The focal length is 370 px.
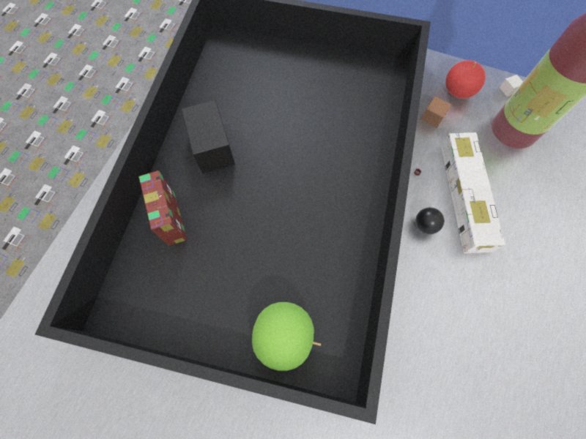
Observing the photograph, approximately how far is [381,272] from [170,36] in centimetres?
197.9

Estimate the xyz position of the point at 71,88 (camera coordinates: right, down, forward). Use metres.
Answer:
(-1.112, -0.656, 1.841)

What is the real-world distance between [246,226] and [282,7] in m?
0.385

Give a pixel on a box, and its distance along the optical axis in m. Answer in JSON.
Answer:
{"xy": [162, 208], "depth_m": 0.483}

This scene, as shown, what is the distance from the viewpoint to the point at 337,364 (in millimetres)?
480

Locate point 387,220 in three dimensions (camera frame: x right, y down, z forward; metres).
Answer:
(0.135, 0.002, 0.526)

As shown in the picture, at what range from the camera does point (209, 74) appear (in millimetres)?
657

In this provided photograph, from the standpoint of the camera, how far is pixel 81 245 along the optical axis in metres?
0.466

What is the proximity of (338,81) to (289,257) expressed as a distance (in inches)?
13.12

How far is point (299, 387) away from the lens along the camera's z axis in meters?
0.469

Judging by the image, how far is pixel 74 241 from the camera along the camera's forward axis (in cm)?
54.7

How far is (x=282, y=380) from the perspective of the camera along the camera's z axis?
47.3 cm

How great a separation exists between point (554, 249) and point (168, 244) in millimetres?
565

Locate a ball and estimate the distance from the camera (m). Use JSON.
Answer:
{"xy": [429, 220], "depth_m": 0.515}

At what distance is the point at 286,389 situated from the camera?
0.404 meters

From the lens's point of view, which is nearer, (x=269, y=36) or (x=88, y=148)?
(x=269, y=36)

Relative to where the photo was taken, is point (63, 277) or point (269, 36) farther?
point (269, 36)

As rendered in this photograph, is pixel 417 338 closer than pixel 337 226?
Yes

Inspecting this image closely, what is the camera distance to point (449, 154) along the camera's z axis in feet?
1.872

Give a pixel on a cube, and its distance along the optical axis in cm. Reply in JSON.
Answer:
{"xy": [510, 85], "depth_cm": 62.0}
